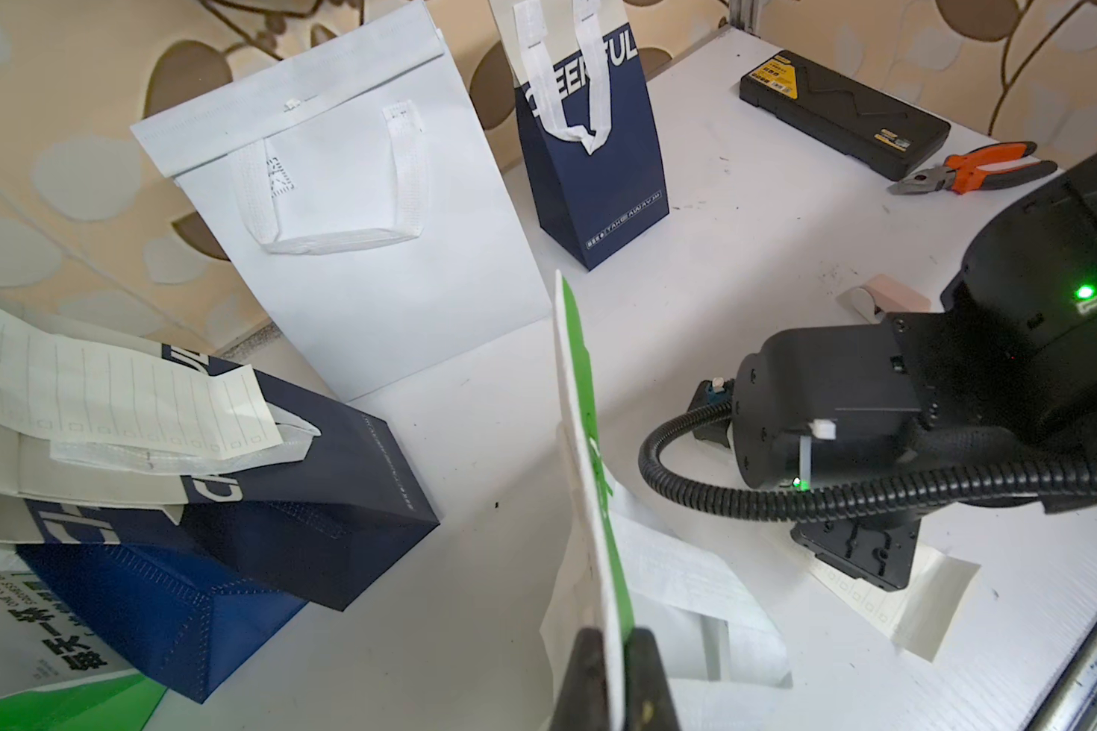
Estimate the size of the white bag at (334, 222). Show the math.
Real size ≈ 22.4 cm
Edge pixels: (235, 266), (491, 153)
Size in pixels = √((491 − 235)² + (266 − 153)²) = 280 px
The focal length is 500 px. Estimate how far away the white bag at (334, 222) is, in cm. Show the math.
Depth = focal length × real size ÷ size in pixels = 500 × 22.4 ÷ 280 = 40.0 cm
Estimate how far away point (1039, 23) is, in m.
0.547
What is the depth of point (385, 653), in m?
0.377
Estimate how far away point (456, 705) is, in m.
0.353
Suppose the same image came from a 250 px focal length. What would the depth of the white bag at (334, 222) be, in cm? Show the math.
Depth = focal length × real size ÷ size in pixels = 250 × 22.4 ÷ 280 = 20.0 cm
